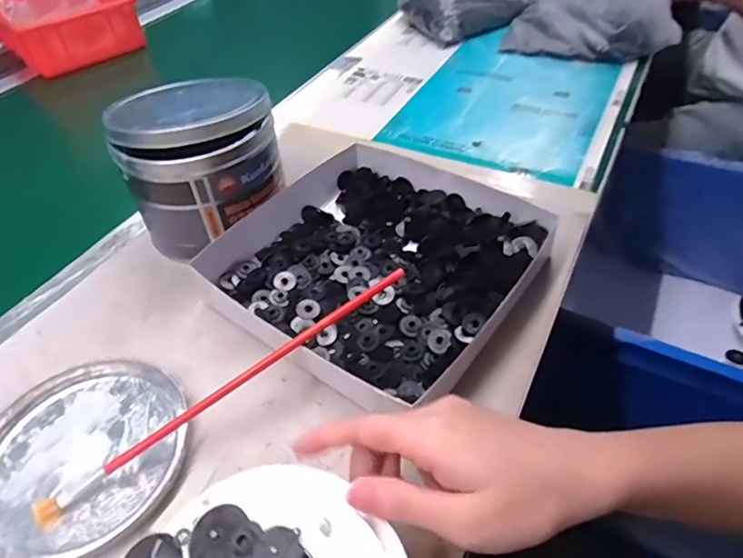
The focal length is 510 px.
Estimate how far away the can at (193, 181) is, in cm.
43.0
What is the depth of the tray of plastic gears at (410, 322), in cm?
40.1
